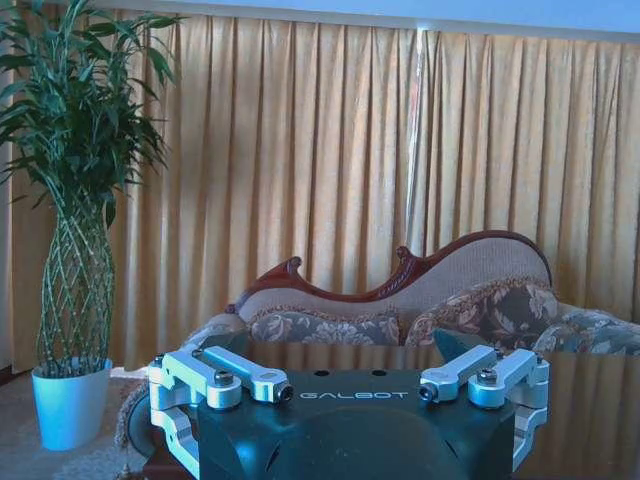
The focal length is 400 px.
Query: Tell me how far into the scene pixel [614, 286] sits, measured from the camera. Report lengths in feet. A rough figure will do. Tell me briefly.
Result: In this image, the depth of pixel [614, 286] is roughly 9 ft.
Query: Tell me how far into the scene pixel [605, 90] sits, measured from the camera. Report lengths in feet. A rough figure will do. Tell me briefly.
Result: In this image, the depth of pixel [605, 90] is roughly 9 ft.
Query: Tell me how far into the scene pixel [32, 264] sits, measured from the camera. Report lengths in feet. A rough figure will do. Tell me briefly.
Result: In this image, the depth of pixel [32, 264] is roughly 8 ft.
